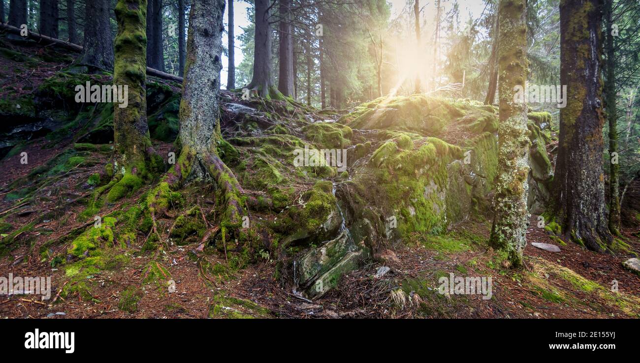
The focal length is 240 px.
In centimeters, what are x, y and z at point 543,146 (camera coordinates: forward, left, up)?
(844, -774, 120)

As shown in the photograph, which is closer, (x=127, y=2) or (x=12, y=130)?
(x=127, y=2)

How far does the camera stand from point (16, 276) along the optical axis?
277 centimetres

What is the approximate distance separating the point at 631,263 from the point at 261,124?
942 cm

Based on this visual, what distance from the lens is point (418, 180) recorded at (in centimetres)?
575

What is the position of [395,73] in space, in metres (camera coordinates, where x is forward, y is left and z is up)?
(21.70, -6.69, 9.63)

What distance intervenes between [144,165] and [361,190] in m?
4.37

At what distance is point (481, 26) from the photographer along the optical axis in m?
9.43

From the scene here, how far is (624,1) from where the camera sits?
6.61 m

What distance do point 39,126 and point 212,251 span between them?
6805 millimetres

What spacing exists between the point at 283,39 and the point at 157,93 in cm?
690

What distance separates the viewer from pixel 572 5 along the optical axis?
229 inches

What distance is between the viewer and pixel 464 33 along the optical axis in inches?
493

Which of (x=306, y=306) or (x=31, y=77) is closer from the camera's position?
(x=306, y=306)

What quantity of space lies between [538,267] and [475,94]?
11139mm

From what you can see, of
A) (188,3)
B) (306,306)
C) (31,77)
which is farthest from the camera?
(188,3)

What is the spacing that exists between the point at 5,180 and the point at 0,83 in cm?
373

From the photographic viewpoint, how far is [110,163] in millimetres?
4809

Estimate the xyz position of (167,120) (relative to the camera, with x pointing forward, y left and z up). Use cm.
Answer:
(688, 431, 172)

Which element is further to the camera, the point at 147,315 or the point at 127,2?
the point at 127,2

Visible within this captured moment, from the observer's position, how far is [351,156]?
23.3 feet

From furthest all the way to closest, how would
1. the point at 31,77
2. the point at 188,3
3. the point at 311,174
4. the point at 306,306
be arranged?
the point at 188,3 → the point at 31,77 → the point at 311,174 → the point at 306,306

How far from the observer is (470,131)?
7945 millimetres
